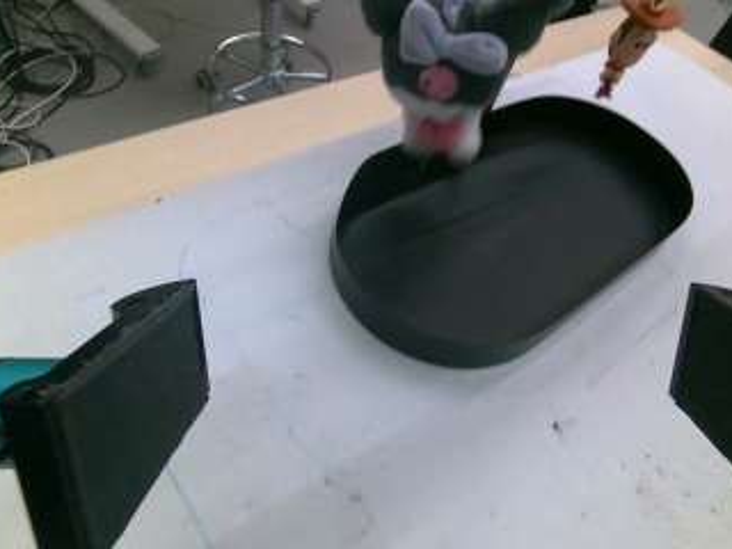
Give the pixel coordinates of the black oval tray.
column 637, row 172

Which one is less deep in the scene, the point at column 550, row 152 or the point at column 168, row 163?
point at column 168, row 163

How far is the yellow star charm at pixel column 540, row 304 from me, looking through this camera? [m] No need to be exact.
yellow star charm not visible

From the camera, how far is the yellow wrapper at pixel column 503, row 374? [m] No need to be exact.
not in this picture

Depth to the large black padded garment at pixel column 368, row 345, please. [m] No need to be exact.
not in this picture

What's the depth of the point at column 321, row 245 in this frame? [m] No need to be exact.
0.31

